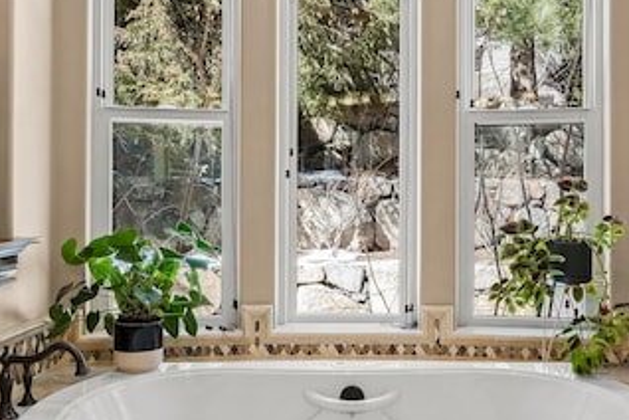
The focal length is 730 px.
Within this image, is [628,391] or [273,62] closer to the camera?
[628,391]

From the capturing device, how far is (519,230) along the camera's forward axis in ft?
7.92

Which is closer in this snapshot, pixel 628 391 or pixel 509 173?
pixel 628 391

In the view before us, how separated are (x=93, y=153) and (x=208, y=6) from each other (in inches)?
26.0

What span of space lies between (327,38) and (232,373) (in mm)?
1215

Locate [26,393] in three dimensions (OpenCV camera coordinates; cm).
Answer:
(-81, 51, 212)

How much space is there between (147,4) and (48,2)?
327 millimetres

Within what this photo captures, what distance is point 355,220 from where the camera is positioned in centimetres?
266

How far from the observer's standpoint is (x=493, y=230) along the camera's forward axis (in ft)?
8.51

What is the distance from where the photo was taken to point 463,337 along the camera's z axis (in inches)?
99.2

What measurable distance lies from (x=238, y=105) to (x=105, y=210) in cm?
59

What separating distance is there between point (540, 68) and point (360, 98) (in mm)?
651

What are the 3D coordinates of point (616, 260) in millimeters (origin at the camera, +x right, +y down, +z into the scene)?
(1032, 171, 2453)

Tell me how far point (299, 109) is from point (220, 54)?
1.14 feet

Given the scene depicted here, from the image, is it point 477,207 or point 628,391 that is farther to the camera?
point 477,207

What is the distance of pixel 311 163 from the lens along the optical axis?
266cm

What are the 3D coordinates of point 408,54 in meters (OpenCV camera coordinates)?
(0.34, -0.56, 2.60)

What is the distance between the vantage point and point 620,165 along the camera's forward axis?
244 centimetres

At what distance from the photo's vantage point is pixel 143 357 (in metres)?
2.31

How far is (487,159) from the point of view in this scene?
8.50ft

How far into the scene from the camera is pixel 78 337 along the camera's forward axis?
253 centimetres
